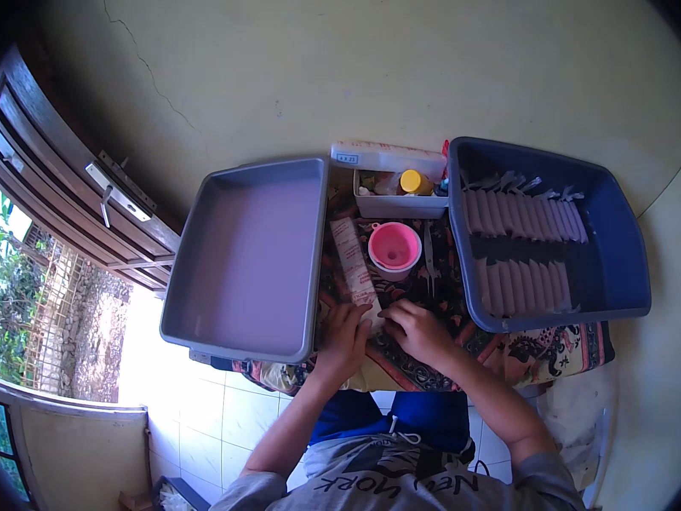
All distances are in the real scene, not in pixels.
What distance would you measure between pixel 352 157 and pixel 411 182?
0.123 m

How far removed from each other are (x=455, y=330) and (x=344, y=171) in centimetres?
43.1

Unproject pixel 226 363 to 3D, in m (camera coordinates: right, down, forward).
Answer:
(-0.233, 0.218, 0.464)

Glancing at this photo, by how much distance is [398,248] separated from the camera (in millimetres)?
468

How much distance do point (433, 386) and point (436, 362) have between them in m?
0.087

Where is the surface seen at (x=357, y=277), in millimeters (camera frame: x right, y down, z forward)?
(32, 40, 482)

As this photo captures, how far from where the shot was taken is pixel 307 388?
14.61 inches

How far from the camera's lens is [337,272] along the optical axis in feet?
1.661

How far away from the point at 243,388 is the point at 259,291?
2.682 feet

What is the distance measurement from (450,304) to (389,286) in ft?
0.407

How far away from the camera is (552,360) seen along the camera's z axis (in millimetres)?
364

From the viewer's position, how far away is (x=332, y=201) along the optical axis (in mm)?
591

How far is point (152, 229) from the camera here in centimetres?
63.0

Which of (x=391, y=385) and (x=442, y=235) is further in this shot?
(x=442, y=235)

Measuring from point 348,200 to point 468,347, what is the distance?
395 millimetres

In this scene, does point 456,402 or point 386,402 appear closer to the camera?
point 456,402

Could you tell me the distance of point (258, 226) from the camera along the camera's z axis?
516 millimetres

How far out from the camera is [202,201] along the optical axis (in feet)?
1.640

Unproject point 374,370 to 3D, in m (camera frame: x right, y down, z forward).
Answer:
(0.058, 0.199, 0.422)

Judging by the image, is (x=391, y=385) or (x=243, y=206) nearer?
(x=391, y=385)

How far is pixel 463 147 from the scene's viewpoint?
0.435m
